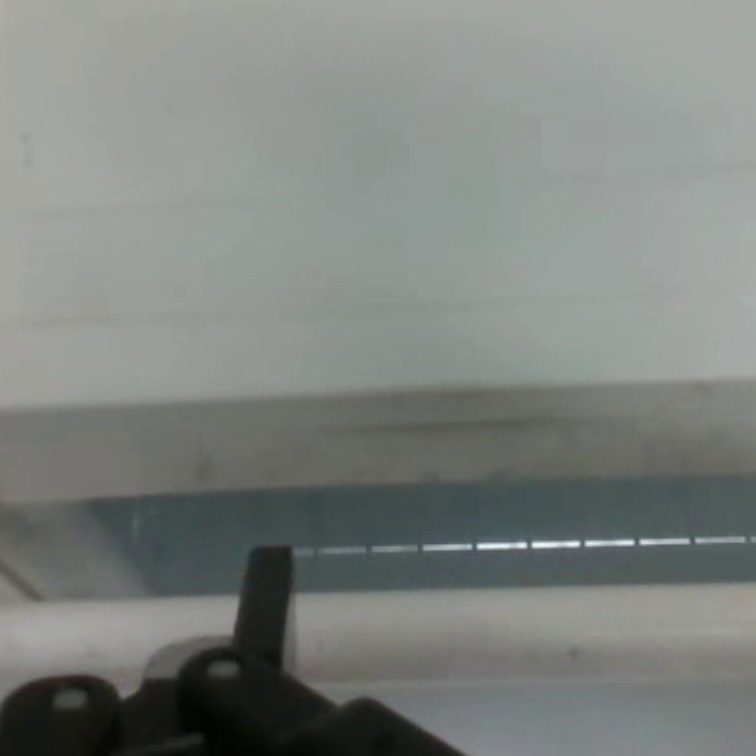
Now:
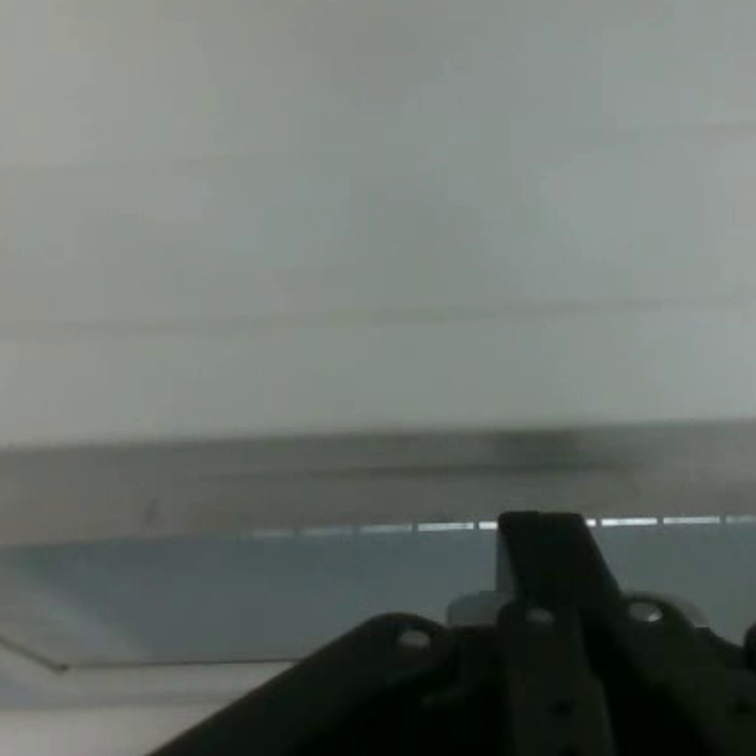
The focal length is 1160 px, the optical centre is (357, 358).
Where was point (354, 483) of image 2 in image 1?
[359, 439]
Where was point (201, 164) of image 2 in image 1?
[245, 201]
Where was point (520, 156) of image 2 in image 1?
[483, 195]
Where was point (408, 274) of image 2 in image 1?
[399, 279]
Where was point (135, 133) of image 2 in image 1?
[196, 179]
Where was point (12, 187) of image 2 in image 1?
[104, 219]
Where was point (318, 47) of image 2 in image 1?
[333, 116]
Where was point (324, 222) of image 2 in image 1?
[336, 242]
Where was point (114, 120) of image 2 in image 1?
[180, 170]
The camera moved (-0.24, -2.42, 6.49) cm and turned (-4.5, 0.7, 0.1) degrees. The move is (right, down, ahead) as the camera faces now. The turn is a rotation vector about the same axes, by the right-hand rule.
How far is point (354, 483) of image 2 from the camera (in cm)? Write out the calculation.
Match in image 1: (359, 439)
Lens distortion: small
With the camera's turn undone = (359, 439) rotated by (4.5, -0.7, -0.1) degrees = (345, 348)
Parallax in y = 348 - 483 = -135 px
Pixels from centre = 348 - 358 = -10 px
Depth = (focal length · move down - pixels from centre · move ahead) / parallax = (1160 · (-2.42) - (-10) · 6.49) / (-135) = (-2807.2 - (-64.9)) / (-135) = -2742.3 / (-135) = 20.3 cm
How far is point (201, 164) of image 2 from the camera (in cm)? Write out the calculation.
Match in image 1: (245, 201)
Lens distortion: small
With the camera's turn undone = (245, 201) rotated by (4.5, -0.7, -0.1) degrees = (229, 107)
Parallax in y = 107 - 164 = -57 px
Pixels from centre = 107 - 358 = -251 px
Depth = (focal length · move down - pixels from centre · move ahead) / parallax = (1160 · (-2.42) - (-251) · 6.49) / (-57) = (-2807.2 - (-1628.99)) / (-57) = -1178.21 / (-57) = 20.7 cm
